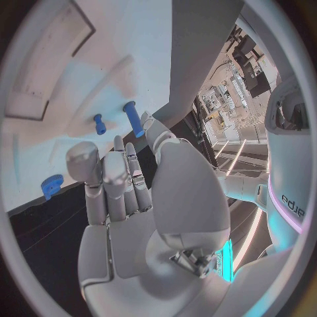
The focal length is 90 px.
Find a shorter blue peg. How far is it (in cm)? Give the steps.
Location: (99, 123)
Edges: (98, 114), (102, 134)
Size in pixels = √((102 − 98)² + (134 − 114)²) = 20 px
Physical size ≈ 2.3 cm
Depth = focal length × physical size / size in pixels = 90 × 2.3 / 20 = 10.3 cm
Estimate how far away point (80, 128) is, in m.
0.09
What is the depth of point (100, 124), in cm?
9.7
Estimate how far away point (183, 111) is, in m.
0.43
